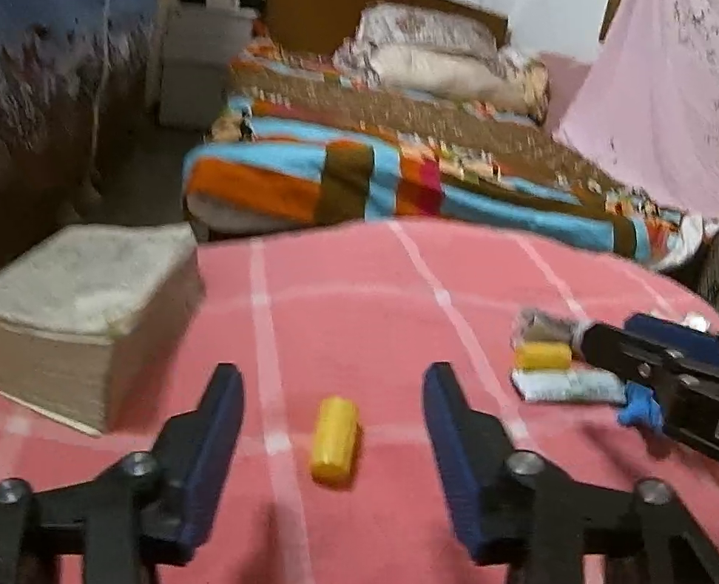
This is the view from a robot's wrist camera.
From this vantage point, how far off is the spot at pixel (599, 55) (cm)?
Close to 162.8 centimetres.
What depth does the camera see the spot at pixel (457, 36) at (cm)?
Somewhere near 193.8 centimetres.
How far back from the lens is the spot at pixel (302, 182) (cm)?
About 61.6 centimetres from the camera.
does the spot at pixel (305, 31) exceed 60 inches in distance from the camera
Yes
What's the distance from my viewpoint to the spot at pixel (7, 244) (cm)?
It's roughly 65.7 centimetres from the lens.
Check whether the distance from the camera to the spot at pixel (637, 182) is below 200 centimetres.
Yes
